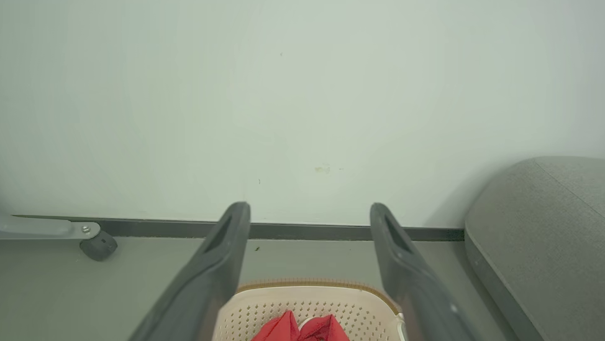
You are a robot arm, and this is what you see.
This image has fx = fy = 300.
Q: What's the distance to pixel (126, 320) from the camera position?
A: Approximately 20.7 inches.
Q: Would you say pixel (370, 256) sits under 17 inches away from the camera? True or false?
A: False.
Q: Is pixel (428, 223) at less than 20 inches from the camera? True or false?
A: False.
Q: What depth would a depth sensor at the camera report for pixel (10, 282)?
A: Approximately 21.6 inches.
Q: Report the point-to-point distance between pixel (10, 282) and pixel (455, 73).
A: Approximately 36.9 inches.
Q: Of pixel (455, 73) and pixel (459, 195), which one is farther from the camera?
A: Pixel (459, 195).
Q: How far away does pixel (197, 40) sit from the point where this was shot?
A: Approximately 19.3 inches.
